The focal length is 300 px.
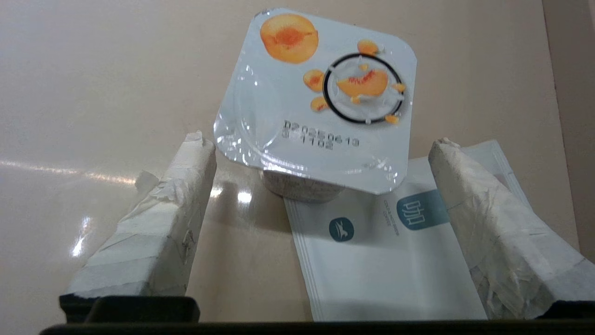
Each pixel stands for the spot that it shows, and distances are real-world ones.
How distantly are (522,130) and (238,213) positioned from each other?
0.166m

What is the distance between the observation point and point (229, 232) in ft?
0.477

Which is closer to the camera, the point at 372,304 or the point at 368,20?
the point at 372,304

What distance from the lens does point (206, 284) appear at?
13.8 cm

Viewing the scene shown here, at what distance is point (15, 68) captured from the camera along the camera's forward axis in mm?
167

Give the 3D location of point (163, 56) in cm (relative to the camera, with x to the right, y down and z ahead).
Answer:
(-7.8, -6.5, 17.5)

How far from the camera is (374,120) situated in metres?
0.101

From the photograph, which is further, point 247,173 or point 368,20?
point 368,20

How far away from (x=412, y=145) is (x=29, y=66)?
0.217 m

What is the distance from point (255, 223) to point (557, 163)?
0.551 ft

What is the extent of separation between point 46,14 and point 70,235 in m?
0.137

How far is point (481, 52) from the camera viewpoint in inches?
7.48

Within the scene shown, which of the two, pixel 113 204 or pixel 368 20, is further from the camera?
pixel 368 20

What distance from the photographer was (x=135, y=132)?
159mm

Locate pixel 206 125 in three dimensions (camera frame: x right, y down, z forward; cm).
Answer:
(-4.9, -2.3, 16.3)

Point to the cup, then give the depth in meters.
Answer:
(316, 102), 0.102 meters

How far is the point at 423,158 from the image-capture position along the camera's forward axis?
160 millimetres

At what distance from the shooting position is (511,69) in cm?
18.7
